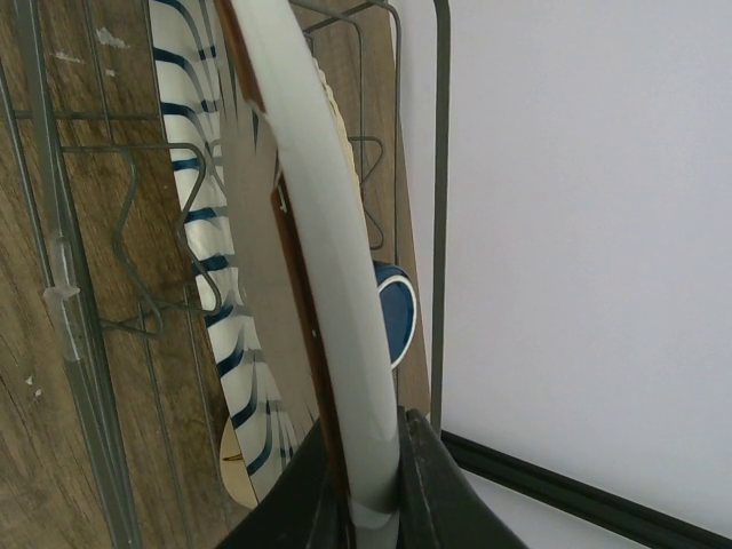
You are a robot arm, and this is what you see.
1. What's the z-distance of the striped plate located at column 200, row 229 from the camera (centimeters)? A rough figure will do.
20 centimeters.
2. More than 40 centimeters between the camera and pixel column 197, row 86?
No.
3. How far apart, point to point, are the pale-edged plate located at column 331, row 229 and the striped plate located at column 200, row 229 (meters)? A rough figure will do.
0.15 meters.
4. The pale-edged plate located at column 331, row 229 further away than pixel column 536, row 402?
No.
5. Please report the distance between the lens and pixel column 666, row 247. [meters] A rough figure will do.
0.38 meters.
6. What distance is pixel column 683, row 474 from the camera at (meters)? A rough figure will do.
0.46 meters.
